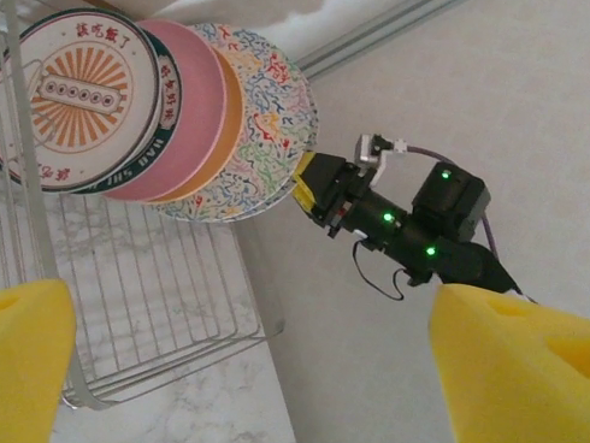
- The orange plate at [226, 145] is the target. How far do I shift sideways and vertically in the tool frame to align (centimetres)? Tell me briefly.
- The gripper should go 2.9 centimetres left and 15.5 centimetres down.
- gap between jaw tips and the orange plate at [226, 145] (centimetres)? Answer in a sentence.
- The gap between the jaw tips and the orange plate at [226, 145] is about 39.8 centimetres.
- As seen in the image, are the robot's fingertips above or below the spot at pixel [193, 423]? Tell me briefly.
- In the image, the robot's fingertips are above the spot at pixel [193, 423].
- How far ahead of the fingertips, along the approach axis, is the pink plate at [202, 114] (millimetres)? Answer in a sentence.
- The approach depth from the fingertips to the pink plate at [202, 114] is about 355 millimetres.
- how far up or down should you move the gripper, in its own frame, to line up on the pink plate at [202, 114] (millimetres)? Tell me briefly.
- It's 116 millimetres down.
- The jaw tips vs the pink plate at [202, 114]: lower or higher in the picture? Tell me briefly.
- In the picture, the jaw tips appear lower than the pink plate at [202, 114].
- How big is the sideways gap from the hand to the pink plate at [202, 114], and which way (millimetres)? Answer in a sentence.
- The lateral shift required before the jaws line up with the pink plate at [202, 114] is 51 millimetres left.
